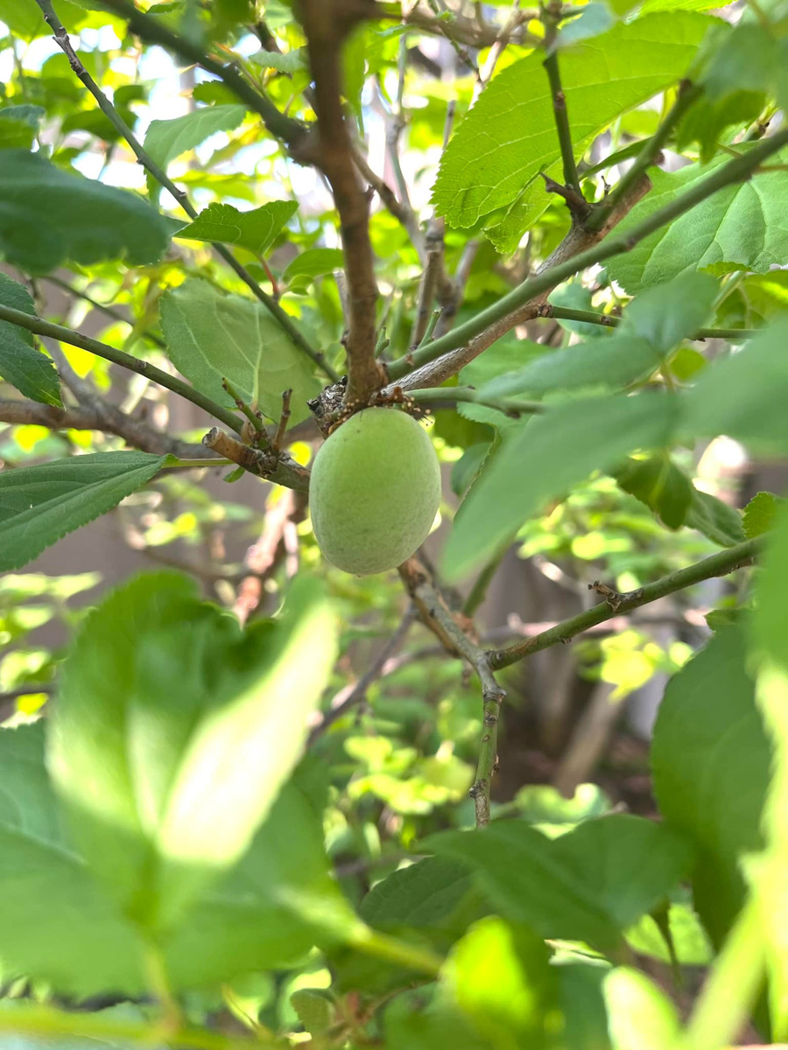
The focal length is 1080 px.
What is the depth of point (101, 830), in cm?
13.7
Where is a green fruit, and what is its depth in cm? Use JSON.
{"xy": [374, 490], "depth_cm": 21.2}
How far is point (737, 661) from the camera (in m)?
0.159
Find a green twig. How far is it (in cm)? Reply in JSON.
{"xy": [629, 603], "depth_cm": 20.8}
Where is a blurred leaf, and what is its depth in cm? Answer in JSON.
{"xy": [179, 734], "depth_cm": 14.3}
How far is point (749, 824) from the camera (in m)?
0.150
